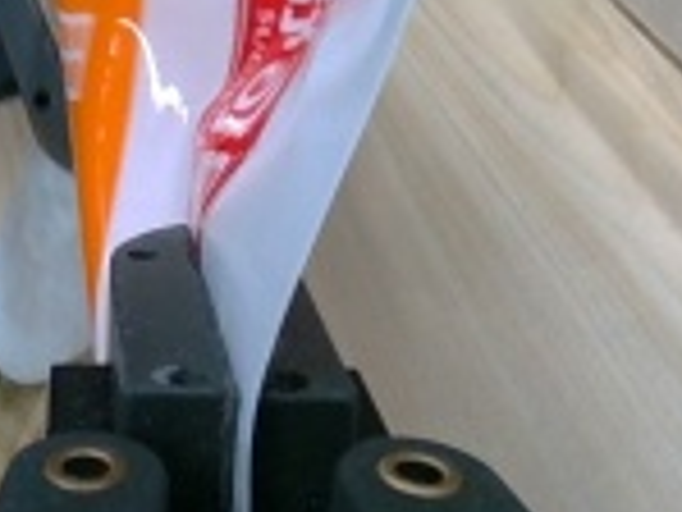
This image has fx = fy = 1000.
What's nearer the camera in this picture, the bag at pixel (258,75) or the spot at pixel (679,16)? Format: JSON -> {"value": "bag at pixel (258,75)"}
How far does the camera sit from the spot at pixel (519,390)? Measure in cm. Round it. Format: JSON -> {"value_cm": 24}
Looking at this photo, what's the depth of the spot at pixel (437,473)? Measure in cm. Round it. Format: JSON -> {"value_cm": 8}
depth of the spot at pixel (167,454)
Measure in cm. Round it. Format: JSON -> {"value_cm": 8}
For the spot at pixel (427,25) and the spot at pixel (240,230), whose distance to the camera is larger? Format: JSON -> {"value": "spot at pixel (427,25)"}
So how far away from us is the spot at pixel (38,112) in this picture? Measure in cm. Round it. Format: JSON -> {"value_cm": 16}
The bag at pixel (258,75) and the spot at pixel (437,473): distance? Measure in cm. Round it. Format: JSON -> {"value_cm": 5}
